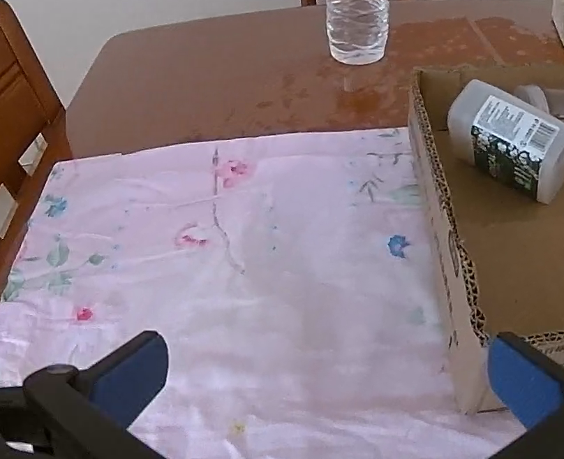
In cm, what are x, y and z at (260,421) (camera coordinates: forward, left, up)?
(26.7, 1.3, -10.3)

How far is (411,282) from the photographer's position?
32.1 centimetres

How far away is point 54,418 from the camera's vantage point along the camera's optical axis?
0.078 m

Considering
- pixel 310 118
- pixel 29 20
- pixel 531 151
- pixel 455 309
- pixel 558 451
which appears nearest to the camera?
pixel 558 451

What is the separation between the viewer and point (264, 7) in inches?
49.32

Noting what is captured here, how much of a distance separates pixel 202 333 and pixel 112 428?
237 mm

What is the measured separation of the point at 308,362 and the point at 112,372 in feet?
0.621

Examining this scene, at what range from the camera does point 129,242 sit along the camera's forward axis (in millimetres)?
373

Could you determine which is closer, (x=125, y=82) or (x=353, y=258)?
(x=353, y=258)

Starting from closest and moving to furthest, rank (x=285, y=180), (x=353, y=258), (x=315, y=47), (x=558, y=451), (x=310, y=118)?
1. (x=558, y=451)
2. (x=353, y=258)
3. (x=285, y=180)
4. (x=310, y=118)
5. (x=315, y=47)

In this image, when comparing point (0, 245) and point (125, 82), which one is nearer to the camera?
point (0, 245)

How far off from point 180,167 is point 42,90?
23.9 centimetres

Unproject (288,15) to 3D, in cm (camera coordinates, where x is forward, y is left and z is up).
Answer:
(62.6, -0.5, 27.3)

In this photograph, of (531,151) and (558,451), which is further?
(531,151)

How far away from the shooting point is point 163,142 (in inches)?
18.20

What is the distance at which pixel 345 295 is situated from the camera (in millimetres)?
320

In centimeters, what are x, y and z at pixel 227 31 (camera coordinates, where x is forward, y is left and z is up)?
(61.4, 7.1, 24.5)

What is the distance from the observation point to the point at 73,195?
419mm

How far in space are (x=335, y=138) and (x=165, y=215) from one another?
6.00 inches

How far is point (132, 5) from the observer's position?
123.3 centimetres

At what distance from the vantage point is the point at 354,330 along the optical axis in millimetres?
301

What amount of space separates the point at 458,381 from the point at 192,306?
6.67 inches

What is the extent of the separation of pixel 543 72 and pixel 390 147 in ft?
0.463
